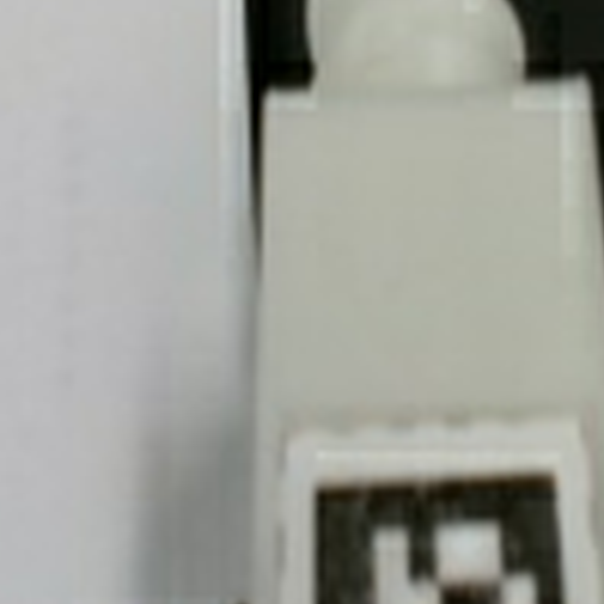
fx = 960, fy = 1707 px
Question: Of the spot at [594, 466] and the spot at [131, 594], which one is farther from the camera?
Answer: the spot at [131, 594]

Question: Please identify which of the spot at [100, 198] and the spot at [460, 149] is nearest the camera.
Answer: the spot at [460, 149]

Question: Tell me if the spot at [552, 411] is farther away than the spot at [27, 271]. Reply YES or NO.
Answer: NO

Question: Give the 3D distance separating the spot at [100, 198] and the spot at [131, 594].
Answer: 3.1 cm

